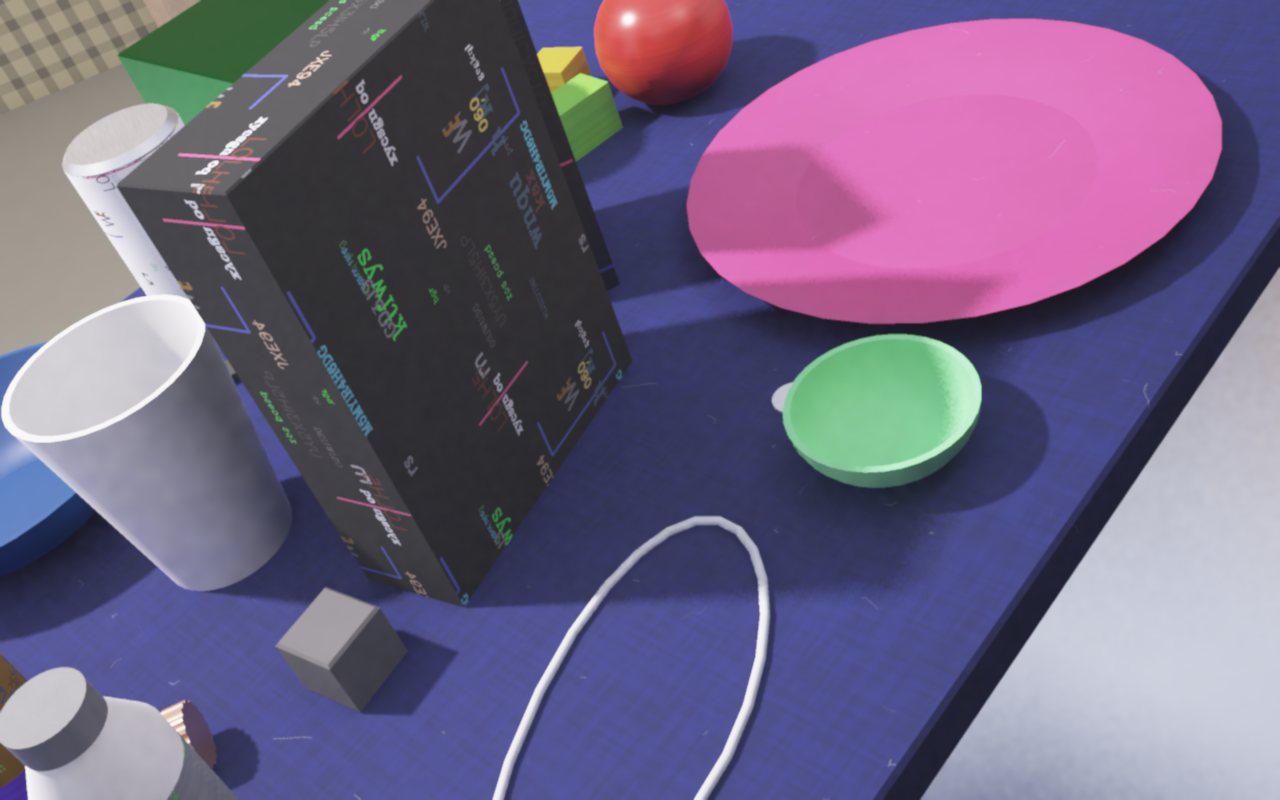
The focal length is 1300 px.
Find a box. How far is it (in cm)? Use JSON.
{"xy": [394, 277], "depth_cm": 47.9}
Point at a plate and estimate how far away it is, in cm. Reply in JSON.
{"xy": [954, 171], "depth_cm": 66.7}
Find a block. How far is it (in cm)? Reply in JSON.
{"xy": [342, 648], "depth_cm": 50.3}
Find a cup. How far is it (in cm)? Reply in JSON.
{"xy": [162, 449], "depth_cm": 53.1}
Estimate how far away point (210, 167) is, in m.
0.424
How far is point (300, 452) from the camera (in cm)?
51.2
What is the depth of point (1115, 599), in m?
1.239
